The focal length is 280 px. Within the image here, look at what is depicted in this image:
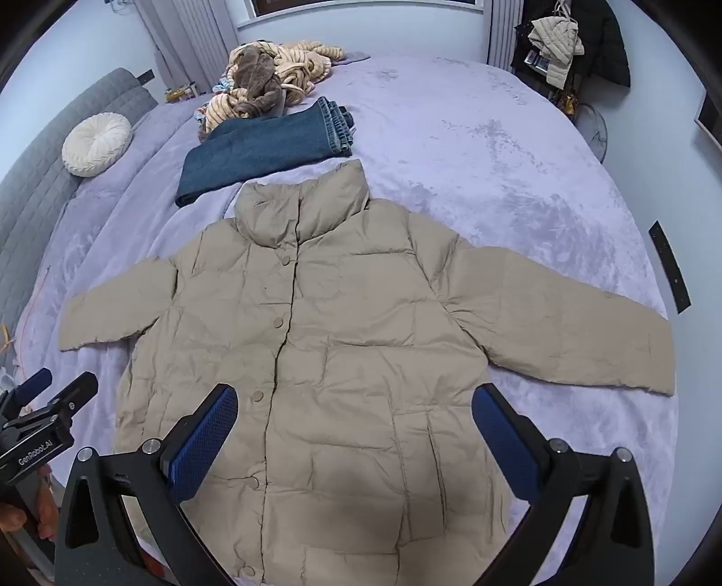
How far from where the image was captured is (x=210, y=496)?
0.249m

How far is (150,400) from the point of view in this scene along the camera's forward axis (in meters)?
0.325

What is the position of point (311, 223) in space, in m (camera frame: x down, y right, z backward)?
(-0.125, -0.062, -0.399)

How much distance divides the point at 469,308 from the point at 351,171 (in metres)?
0.259

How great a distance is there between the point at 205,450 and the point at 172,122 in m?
1.455

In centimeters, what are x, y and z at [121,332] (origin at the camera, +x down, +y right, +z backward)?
(4.4, -40.3, -36.0)

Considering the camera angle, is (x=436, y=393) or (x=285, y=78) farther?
(x=285, y=78)

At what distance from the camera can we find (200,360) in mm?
344

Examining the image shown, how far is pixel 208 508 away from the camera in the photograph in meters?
0.241

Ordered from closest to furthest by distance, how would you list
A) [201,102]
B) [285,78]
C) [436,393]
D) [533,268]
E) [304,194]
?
1. [436,393]
2. [533,268]
3. [304,194]
4. [285,78]
5. [201,102]

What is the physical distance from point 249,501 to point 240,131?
76.7 cm

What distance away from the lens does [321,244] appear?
1.324ft

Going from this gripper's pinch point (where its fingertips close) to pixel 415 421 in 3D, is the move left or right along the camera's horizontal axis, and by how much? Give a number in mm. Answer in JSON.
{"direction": "right", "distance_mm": 66}

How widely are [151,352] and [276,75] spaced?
2.650 feet

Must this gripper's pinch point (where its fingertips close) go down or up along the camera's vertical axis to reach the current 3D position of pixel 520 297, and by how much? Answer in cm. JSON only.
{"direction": "up", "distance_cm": 5.0}

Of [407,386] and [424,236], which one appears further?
[424,236]

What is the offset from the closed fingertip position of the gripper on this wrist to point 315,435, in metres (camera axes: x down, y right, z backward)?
(0.099, -0.041, -0.142)

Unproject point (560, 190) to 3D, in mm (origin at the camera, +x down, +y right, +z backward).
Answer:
(-245, 434, -425)

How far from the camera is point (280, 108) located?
2.089ft

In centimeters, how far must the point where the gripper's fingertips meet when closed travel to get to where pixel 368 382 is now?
17.7

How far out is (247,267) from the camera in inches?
16.48

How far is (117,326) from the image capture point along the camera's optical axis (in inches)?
14.42

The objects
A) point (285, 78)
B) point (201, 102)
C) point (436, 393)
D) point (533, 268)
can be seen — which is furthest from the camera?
point (201, 102)

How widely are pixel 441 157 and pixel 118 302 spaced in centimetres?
71.5

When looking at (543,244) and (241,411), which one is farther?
(543,244)

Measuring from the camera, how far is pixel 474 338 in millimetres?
306

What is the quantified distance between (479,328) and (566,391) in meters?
0.158
